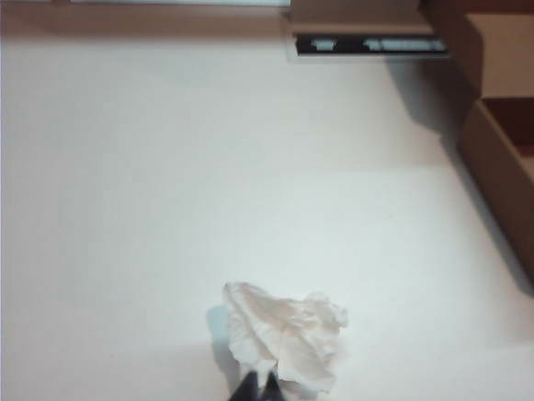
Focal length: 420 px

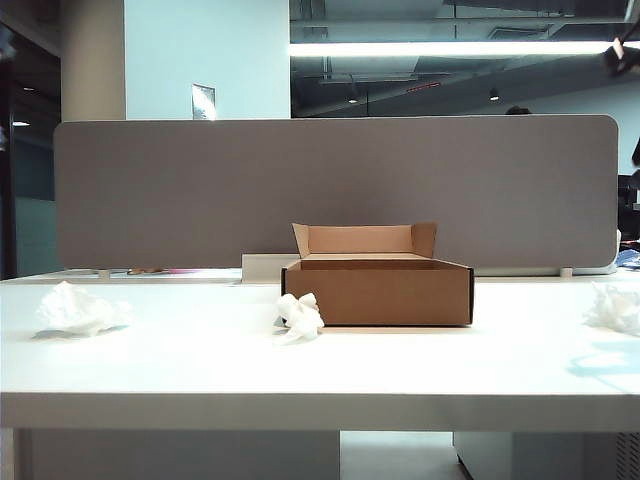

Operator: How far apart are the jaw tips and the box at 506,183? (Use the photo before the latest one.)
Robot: 33.5 cm
